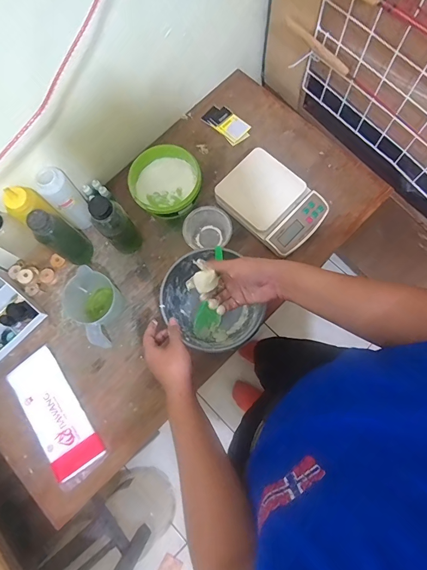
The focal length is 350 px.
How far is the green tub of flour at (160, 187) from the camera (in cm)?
80.2
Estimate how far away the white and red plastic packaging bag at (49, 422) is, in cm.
72.5
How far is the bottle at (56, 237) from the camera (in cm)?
71.2
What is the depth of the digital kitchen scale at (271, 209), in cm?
77.0
